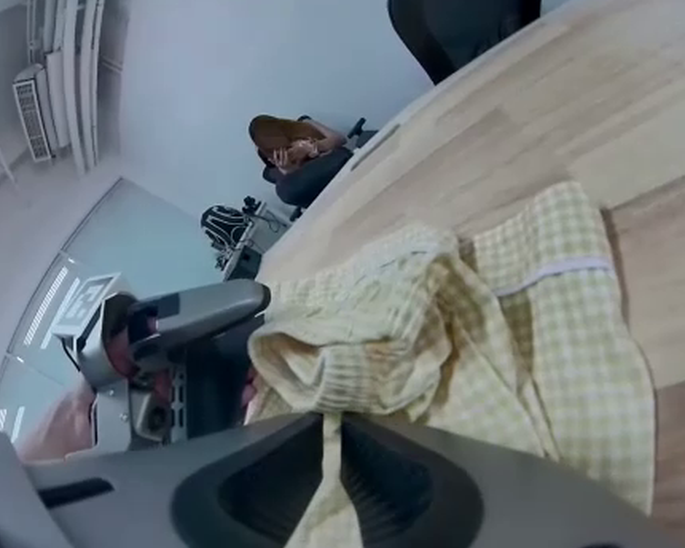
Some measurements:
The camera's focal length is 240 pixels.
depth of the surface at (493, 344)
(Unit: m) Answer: about 0.104 meters
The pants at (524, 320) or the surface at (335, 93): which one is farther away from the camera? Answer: the surface at (335, 93)
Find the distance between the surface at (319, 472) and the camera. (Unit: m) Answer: about 0.090 meters
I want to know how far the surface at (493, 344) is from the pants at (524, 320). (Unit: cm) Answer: about 2.4 centimeters
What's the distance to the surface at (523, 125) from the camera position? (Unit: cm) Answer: about 13.9 centimeters
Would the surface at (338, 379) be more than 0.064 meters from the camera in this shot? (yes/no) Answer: yes
